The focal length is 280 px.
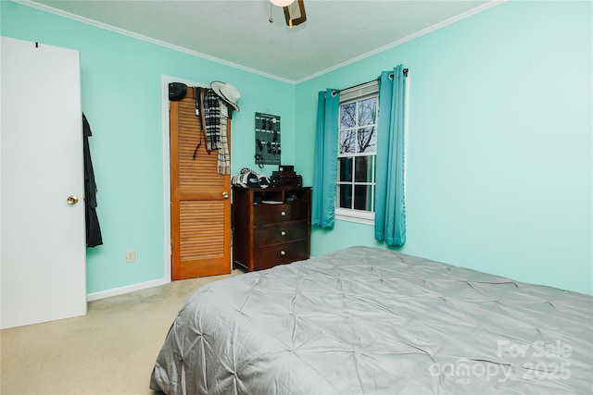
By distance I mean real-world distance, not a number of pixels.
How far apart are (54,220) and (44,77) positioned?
1.05 meters

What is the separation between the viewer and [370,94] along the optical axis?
3.00 meters

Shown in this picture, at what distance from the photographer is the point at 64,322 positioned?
2125mm

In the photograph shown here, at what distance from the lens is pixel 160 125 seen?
2.85 m

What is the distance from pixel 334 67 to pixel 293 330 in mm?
3143

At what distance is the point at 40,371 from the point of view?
159cm

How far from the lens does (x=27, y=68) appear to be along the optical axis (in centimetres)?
200

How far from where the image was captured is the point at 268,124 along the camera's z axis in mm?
3652

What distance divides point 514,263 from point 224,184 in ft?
8.96

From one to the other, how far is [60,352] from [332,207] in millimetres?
2629

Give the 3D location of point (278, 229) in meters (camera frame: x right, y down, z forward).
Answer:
(-0.21, 0.38, 3.29)

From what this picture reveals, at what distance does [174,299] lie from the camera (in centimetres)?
257

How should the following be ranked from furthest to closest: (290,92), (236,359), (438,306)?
(290,92) > (438,306) > (236,359)

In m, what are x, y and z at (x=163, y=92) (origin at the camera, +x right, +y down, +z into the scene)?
(-1.34, -1.06, 2.84)

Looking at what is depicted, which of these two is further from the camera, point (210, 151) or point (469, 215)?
point (210, 151)

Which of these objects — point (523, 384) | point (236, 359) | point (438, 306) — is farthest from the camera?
point (438, 306)

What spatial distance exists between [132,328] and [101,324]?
262mm

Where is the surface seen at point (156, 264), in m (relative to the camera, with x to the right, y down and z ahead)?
(-1.44, 0.69, 2.90)

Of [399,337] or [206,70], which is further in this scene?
[206,70]

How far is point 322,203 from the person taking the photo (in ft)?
11.1

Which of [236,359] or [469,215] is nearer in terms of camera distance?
[236,359]

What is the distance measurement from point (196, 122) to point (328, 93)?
152 cm

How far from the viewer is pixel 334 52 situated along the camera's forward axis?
2.98 meters
